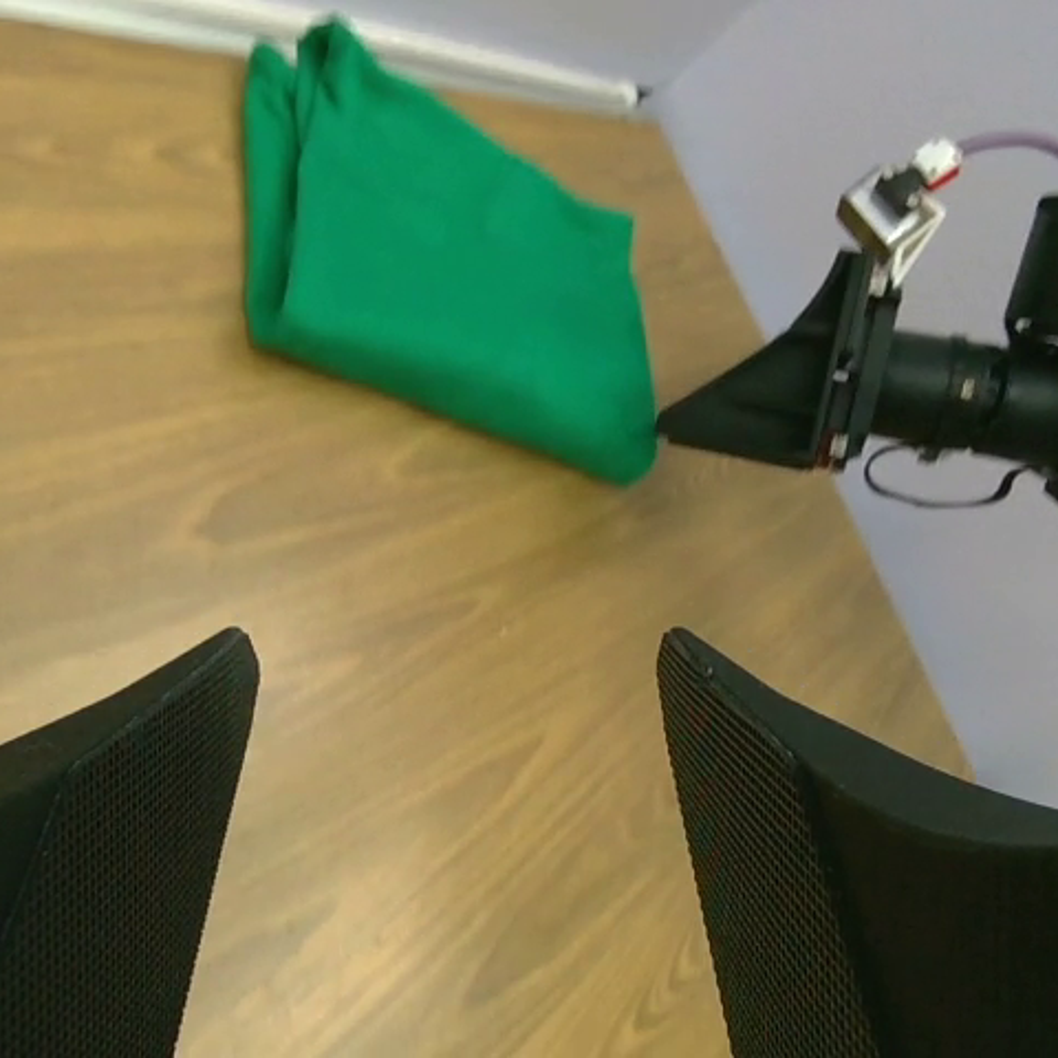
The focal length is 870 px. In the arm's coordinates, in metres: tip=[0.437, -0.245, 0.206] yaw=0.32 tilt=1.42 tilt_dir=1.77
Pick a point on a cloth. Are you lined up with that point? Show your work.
Cloth: at (426, 270)
Where the gripper would land if lowered straight down: (103, 807)
Offset right in the image ≈ 0.101 m
Offset up in the image ≈ 0.282 m
Image right, in the arm's axes = (cos(yaw), sin(yaw)) = (cos(0.32), sin(0.32)) = (0.949, 0.315)
Image up, in the arm's axes = (-sin(yaw), cos(yaw)) = (-0.315, 0.949)
Move = offset right · image right + offset up · image up = 0.101 · (0.949, 0.315) + 0.282 · (-0.315, 0.949) = (0.007, 0.299) m
Goal = tip + move = (0.437, -0.245) + (0.007, 0.299) = (0.444, 0.054) m
Length of the move = √(0.007² + 0.299²) = 0.299 m
Lined up (within 0.02 m)? 0.299 ≥ 0.02, so no
